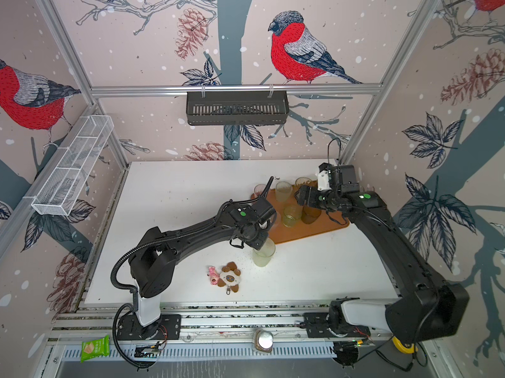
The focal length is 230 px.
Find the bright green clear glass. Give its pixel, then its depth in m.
(292, 214), 0.993 m
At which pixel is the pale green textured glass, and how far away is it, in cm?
(283, 189), 105.8 cm
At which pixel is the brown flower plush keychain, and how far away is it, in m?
(229, 275), 0.826 m
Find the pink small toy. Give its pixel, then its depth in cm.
(214, 276), 81.4 cm
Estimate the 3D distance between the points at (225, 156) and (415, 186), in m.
0.81
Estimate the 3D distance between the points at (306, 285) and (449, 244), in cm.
43.8
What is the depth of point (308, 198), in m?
0.71
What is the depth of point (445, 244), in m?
0.68
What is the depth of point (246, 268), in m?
0.87
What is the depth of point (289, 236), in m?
0.94
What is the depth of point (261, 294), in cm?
80.8
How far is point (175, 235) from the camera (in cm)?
48.1
